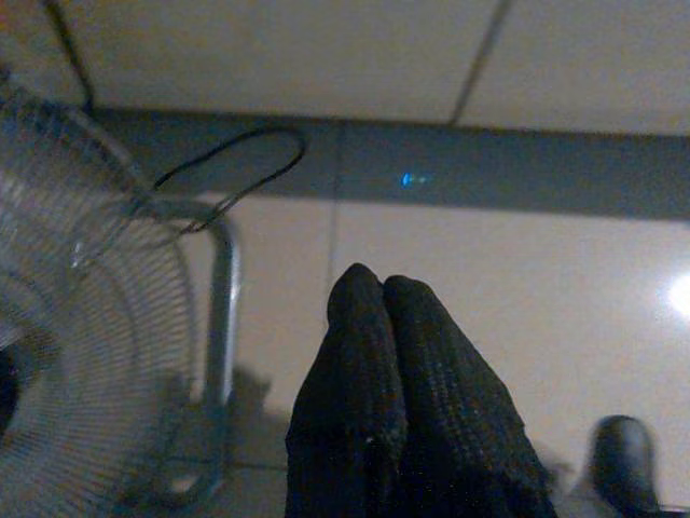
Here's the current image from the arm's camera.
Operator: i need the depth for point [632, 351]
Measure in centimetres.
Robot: Approximately 56.9 cm
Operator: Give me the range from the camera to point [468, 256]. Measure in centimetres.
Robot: Approximately 60.7 cm
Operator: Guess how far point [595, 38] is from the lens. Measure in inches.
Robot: Approximately 15.2 in
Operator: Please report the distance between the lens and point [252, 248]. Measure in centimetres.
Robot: Approximately 61.9 cm
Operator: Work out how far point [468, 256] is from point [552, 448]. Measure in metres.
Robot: Approximately 0.267 m
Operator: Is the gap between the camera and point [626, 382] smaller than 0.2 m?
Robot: No
